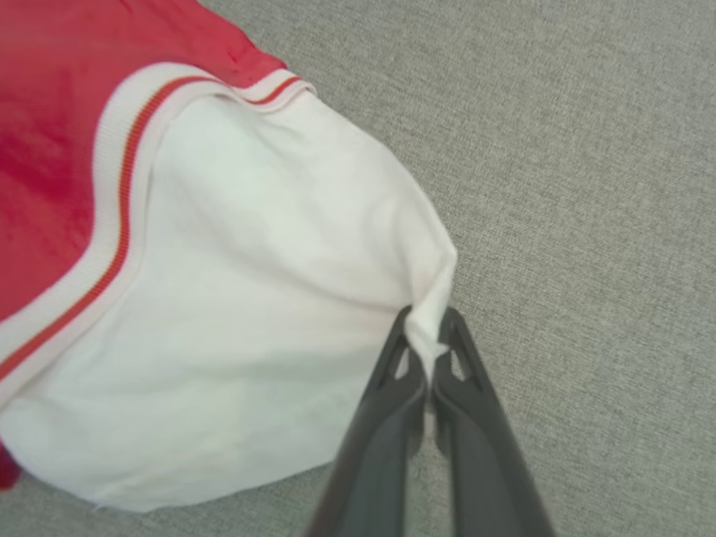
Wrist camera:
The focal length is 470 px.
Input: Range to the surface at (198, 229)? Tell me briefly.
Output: Its depth is about 15 cm.
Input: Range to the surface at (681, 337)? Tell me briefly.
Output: About 15 cm.
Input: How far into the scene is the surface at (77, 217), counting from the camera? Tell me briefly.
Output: About 15 cm.
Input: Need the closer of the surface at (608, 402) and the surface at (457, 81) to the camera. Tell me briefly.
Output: The surface at (608, 402) sits closer.
